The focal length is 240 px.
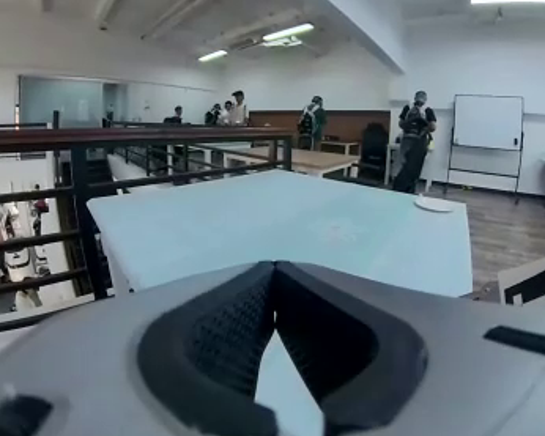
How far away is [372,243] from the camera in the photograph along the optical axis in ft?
1.923

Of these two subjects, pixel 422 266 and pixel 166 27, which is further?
pixel 166 27

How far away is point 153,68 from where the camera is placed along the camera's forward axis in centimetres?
482.3

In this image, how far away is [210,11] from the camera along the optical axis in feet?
11.511

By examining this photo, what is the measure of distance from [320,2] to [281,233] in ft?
6.602

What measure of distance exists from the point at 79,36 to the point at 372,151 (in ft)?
23.608

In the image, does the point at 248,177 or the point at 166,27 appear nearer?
the point at 248,177

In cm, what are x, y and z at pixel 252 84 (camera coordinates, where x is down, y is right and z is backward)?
(-327.7, -49.7, -518.3)

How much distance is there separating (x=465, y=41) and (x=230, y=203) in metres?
4.834

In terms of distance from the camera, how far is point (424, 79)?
3.332 meters

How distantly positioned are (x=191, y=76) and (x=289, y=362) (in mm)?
6390

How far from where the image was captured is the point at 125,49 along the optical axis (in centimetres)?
426.7

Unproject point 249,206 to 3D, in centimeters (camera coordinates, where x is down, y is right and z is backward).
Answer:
(-3.6, -7.6, -80.3)

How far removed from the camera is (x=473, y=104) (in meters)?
2.949

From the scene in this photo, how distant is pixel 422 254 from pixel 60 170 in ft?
21.700

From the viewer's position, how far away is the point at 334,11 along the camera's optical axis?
5.119 ft

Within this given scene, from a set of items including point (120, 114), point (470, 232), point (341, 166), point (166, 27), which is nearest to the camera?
point (341, 166)

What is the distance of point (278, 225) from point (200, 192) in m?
0.390

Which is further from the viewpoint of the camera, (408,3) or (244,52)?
(244,52)

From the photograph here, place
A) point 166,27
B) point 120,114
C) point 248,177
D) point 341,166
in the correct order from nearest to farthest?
point 248,177 < point 341,166 < point 166,27 < point 120,114

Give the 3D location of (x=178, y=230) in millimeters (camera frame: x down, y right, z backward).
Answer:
(40, -239, -603)

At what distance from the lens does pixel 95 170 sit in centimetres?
507.3

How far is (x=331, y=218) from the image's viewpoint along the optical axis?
0.738m
